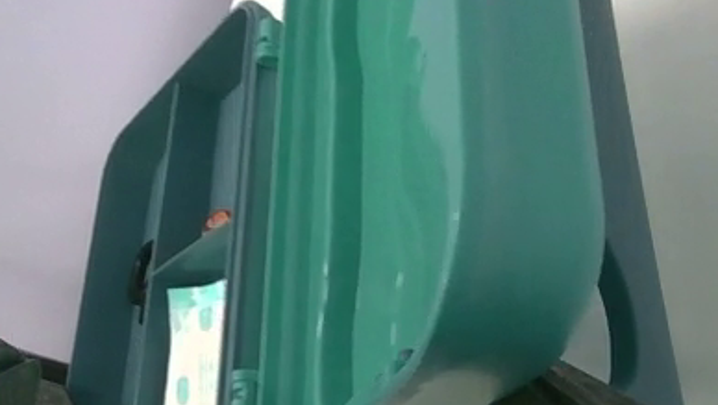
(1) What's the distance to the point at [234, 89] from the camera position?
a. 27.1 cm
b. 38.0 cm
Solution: b. 38.0 cm
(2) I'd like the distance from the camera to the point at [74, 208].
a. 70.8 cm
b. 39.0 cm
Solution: a. 70.8 cm
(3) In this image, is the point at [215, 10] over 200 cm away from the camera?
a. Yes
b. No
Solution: b. No
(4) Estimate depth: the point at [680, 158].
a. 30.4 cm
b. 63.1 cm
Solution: a. 30.4 cm
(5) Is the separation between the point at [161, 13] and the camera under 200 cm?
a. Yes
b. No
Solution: a. Yes
